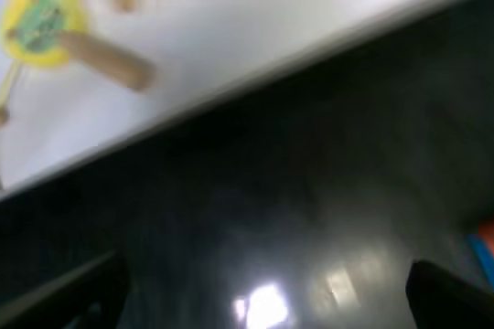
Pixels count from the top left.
### If the wooden handle seen at (115, 63) were pushed directly away from the centre of the photo, which way would it move in the image, right or left?
Left

### The wooden handle seen at (115, 63) would end up on which side, left or right, if the picture were turned through 360°?
Left

